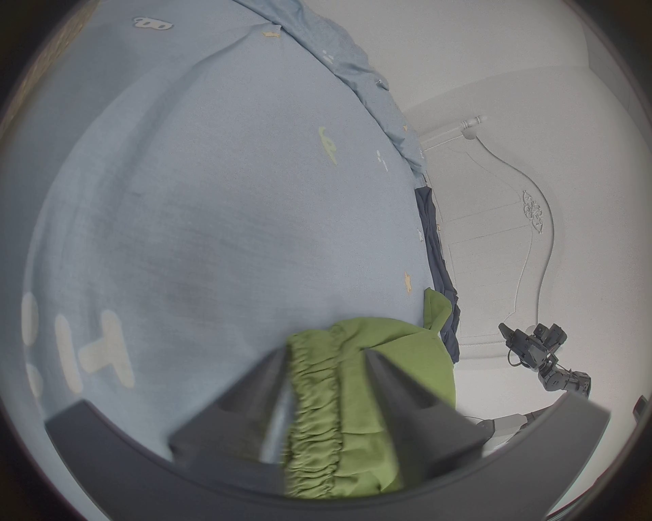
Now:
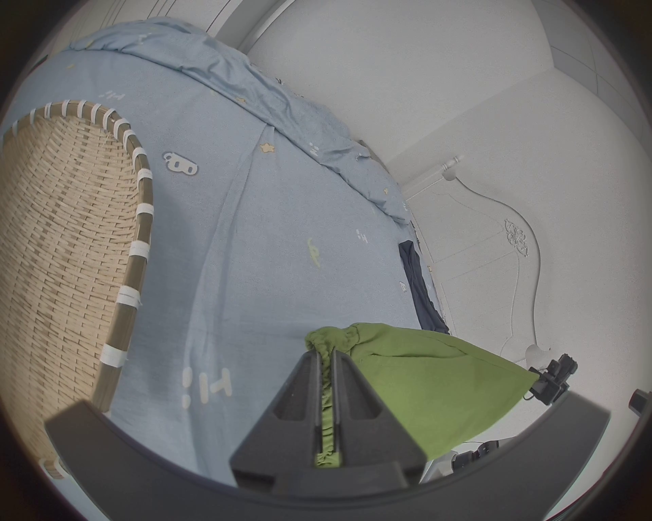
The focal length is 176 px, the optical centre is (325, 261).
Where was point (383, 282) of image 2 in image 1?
[404, 221]
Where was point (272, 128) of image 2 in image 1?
[278, 26]
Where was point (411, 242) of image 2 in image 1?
[429, 189]
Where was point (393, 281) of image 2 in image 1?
[411, 225]
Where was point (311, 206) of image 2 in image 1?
[323, 99]
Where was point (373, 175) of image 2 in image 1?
[393, 107]
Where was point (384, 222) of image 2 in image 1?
[401, 162]
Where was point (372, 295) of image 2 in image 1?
[395, 231]
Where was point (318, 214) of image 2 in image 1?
[331, 110]
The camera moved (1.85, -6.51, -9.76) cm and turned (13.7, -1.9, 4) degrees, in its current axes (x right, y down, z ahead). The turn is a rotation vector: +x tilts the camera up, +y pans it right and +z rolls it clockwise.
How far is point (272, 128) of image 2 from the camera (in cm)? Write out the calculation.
Same point in image 1: (278, 26)
Lens distortion: too large to triangulate
Depth ≈ 36.1 cm
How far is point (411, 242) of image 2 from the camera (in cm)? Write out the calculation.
Same point in image 1: (429, 189)
Lens distortion: too large to triangulate
Depth ≈ 65.4 cm
